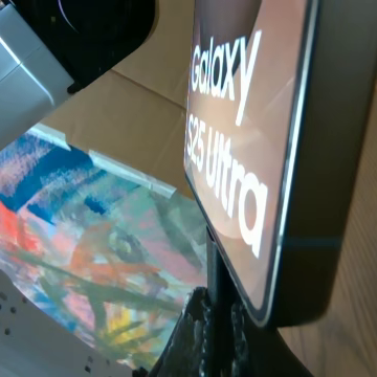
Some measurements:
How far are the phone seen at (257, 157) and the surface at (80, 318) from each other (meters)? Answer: About 1.318 meters.
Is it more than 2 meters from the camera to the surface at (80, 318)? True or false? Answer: False.
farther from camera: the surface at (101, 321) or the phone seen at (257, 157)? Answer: The surface at (101, 321) is deeper.
